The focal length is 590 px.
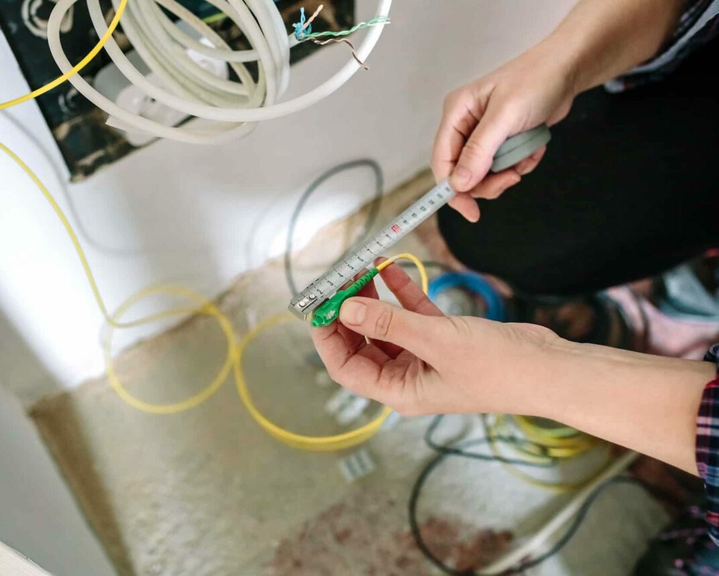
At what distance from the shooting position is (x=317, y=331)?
60 centimetres

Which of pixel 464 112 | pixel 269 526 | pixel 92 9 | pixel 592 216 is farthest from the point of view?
pixel 269 526

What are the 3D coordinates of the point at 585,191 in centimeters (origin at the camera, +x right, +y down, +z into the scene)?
(33, -14, 85)

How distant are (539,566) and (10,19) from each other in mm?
1047

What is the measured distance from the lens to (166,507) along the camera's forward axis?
991 millimetres

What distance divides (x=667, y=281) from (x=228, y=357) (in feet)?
2.88

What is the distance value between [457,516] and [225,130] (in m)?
0.76

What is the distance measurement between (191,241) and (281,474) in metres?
0.43

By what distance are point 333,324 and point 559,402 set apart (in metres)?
0.24

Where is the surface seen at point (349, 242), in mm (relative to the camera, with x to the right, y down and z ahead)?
(-20, -93, 1197)

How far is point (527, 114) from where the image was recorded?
67cm

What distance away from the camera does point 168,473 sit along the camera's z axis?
101 centimetres

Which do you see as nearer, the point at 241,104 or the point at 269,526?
the point at 241,104

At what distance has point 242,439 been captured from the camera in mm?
1045

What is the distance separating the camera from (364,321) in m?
0.56

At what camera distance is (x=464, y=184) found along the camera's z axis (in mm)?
657

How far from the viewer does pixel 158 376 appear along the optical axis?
1073 millimetres

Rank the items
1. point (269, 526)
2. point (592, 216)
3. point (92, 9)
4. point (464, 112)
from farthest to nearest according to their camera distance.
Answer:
point (269, 526) → point (592, 216) → point (464, 112) → point (92, 9)

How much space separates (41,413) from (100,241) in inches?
15.6

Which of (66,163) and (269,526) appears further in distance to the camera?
(269,526)

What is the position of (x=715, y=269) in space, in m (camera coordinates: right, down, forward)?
(0.73, -0.04, 1.20)

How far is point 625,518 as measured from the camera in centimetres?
103

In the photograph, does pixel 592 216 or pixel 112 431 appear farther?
pixel 112 431
